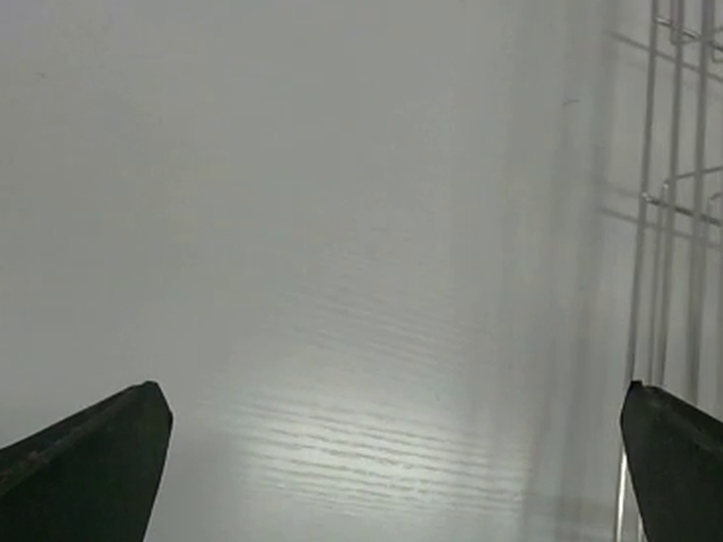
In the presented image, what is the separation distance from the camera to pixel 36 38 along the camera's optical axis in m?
0.33

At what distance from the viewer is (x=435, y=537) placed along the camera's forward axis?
33.6 centimetres

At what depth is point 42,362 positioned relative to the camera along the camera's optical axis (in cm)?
30.5

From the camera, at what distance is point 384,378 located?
13.62 inches

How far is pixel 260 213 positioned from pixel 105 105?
0.08 meters

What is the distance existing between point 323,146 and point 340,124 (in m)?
0.01

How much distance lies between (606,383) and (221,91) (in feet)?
0.77

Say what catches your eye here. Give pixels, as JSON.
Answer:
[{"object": "rack wires", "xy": [716, 228]}]

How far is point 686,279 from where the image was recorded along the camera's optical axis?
0.41 metres

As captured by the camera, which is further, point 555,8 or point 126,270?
point 555,8

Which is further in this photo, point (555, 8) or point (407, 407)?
point (555, 8)

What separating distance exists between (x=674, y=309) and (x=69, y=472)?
363 millimetres

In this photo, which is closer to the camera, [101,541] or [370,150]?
[101,541]

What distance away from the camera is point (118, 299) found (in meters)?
0.32

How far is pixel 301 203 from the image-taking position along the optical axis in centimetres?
35.2

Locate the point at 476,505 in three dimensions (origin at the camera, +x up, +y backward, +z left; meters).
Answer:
(-0.108, -0.346, -0.053)

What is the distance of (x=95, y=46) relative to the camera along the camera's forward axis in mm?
341

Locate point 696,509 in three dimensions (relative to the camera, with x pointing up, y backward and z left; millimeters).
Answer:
(-35, -108, -49)
